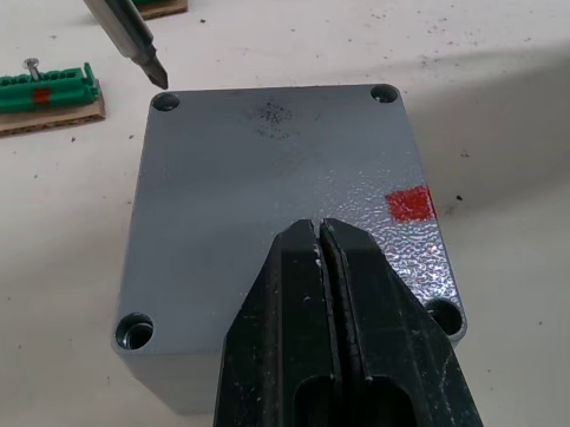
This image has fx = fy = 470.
> i need the depth for the lid near (272, 181)
Round it.
approximately 12 cm
> If you measured from the camera, how much farther would the surface at (532, 254) be than the surface at (283, 269)? Round it.
approximately 9 cm
> Give me the range from the camera to the surface at (185, 5). Round it.
approximately 25 cm
> In terms of depth, which comes first from the camera: the surface at (247, 189) or the surface at (156, 412)?
the surface at (247, 189)
> Please report the distance between the lens and the surface at (348, 216). Round it.
approximately 11 cm
